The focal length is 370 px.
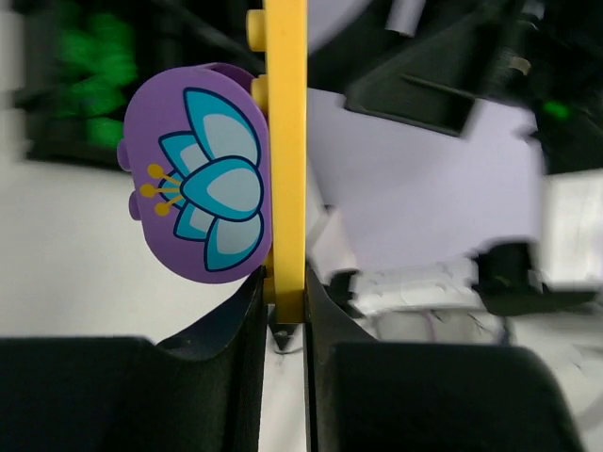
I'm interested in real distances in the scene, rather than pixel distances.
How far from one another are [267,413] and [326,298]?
59.2 centimetres

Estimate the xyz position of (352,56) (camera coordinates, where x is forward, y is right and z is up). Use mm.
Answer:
(257, 37, 120)

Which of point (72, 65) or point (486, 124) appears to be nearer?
point (72, 65)

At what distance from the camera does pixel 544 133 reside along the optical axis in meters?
0.285

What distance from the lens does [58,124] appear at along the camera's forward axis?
0.319 m

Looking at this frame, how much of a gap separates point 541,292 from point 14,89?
0.582 meters

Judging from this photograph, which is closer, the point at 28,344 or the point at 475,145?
the point at 28,344

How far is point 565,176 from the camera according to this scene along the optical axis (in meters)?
0.313

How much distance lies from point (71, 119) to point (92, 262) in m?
0.145

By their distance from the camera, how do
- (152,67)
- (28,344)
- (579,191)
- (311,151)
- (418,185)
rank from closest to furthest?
(28,344), (579,191), (152,67), (418,185), (311,151)

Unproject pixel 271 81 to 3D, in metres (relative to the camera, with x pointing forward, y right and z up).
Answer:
(0.096, -0.007, 0.039)

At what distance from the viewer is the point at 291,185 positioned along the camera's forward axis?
0.357 feet

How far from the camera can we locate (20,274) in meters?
0.322

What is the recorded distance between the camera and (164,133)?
0.116m

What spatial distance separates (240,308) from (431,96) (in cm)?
17.2

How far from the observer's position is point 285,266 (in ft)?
0.399

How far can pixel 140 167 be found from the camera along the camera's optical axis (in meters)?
0.121
